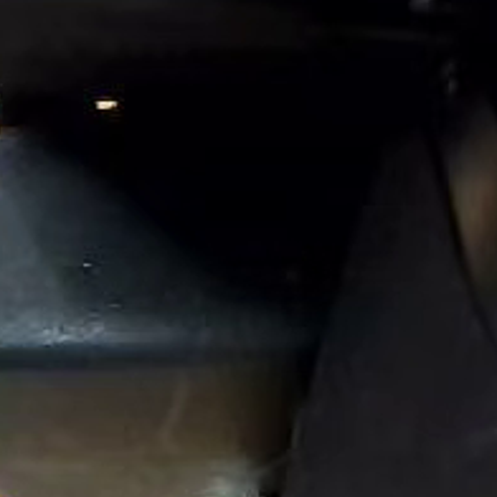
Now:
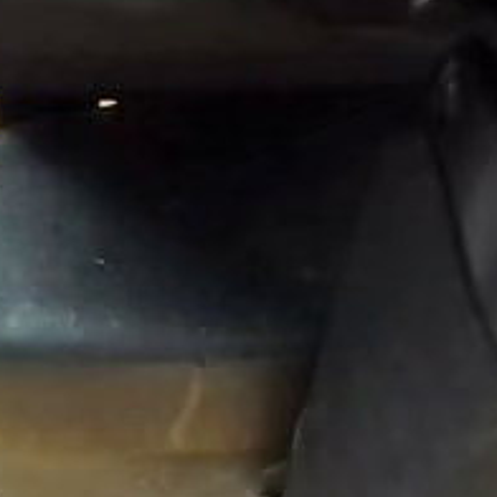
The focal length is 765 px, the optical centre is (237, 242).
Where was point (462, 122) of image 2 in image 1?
on the gripper
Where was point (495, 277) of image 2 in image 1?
on the gripper
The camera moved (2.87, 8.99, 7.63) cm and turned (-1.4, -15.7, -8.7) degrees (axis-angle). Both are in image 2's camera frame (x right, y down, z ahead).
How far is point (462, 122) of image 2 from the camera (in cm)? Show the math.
Same point in image 1: it moves with the camera, so can't triangulate
Depth by eye ≈ 6.2 cm
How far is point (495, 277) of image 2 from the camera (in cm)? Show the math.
Same point in image 1: it moves with the camera, so can't triangulate
Depth by eye ≈ 5.9 cm
